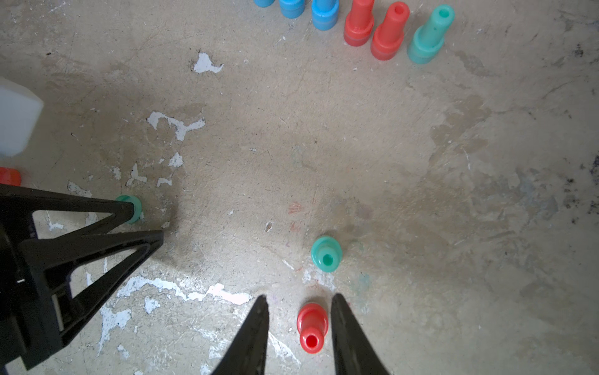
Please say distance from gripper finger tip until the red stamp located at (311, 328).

About 7.2cm straight-line.

